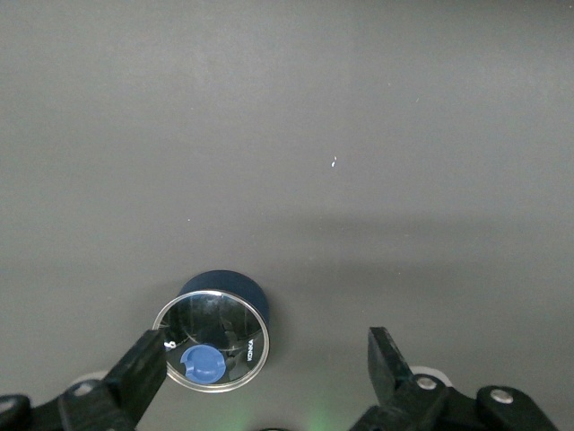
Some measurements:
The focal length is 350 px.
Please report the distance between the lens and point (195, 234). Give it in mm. approx. 552 mm
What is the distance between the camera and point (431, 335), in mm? approx. 600 mm
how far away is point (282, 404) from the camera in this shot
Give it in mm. approx. 636 mm
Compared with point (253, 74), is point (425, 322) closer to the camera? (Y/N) N
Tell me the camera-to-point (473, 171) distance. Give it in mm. approx. 527 mm
